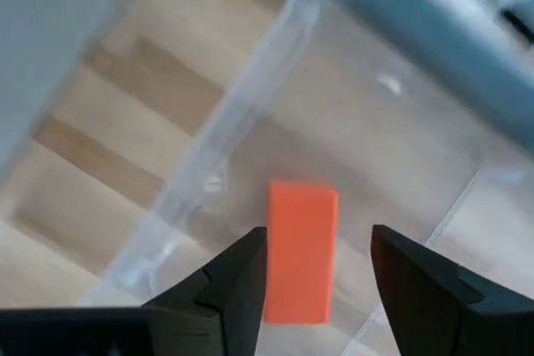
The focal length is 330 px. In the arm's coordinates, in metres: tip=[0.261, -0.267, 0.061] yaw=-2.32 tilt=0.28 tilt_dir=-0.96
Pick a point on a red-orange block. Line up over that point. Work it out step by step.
Red-orange block: at (301, 265)
Going straight down, the gripper lands at: (312, 220)
Error right in the picture ≈ -0.004 m
Error up in the picture ≈ -0.019 m
Picture right, in the arm's axes = (cos(yaw), sin(yaw)) = (cos(-2.32), sin(-2.32)) = (-0.681, -0.732)
Picture up, in the arm's axes = (-sin(yaw), cos(yaw)) = (0.732, -0.681)
Move = error right × picture right + error up × picture up = -0.004 × (-0.681, -0.732) + (-0.019) × (0.732, -0.681) = (-0.011, 0.016) m
Target = tip + move = (0.261, -0.267) + (-0.011, 0.016) = (0.250, -0.251) m
Distance to move = √((-0.011)² + 0.016²) = 0.019 m
Lined up already (within 0.02 m)? 0.019 < 0.02, so yes
